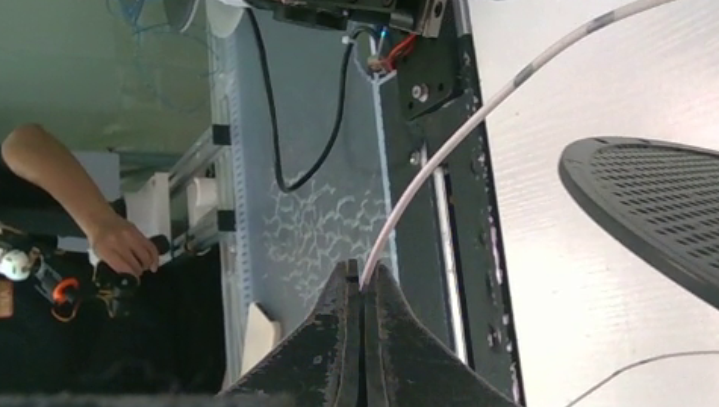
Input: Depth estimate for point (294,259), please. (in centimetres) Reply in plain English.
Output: In this image, the depth of point (294,259) is roughly 72.7 cm.
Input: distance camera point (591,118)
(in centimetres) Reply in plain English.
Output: The camera sees point (591,118) at a depth of 37.9 cm.
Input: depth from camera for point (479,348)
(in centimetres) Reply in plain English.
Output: The distance from the camera to point (479,348) is 46.0 cm.
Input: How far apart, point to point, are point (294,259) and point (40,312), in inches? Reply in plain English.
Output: The direct distance between point (294,259) and point (40,312) works out to 24.5 in.
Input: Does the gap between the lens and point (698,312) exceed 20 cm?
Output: yes
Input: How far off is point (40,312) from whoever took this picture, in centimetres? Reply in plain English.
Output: The range from the camera to point (40,312) is 111.3 cm.
